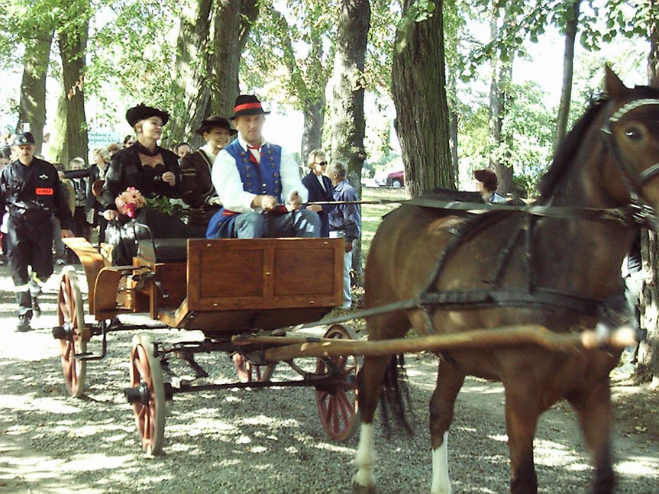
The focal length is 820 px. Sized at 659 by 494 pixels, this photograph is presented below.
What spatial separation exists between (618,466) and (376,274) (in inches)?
85.3

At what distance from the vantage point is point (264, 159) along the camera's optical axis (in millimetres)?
6098

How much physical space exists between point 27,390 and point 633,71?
28540 mm

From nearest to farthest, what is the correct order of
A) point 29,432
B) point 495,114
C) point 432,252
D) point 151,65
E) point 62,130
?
point 432,252, point 29,432, point 151,65, point 62,130, point 495,114

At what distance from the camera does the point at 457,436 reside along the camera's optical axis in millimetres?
6336

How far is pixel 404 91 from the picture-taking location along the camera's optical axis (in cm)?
870

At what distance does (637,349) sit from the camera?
24.7ft

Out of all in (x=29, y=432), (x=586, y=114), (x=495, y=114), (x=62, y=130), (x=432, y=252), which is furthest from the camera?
(x=495, y=114)

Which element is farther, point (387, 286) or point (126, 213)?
point (126, 213)

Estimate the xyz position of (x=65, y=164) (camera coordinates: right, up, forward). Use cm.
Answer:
(-701, 219, 2181)

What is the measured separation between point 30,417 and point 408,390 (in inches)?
125

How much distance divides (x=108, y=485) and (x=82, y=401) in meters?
2.14

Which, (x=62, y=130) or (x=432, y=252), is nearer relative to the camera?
(x=432, y=252)

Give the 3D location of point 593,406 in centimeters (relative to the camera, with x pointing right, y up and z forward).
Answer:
(125, -76, 390)

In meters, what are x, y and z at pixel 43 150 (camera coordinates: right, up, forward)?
(-14.88, 5.05, 42.81)

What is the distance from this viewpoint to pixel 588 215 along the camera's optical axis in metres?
3.76

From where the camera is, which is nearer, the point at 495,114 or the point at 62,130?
the point at 62,130

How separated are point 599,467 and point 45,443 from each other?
401 centimetres

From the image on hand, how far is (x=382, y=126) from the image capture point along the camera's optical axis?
81.5ft

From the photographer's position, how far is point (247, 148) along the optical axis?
608cm

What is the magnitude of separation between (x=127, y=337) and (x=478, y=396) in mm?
4714

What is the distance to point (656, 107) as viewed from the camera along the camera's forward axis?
11.5ft

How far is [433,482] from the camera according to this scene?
16.4 feet
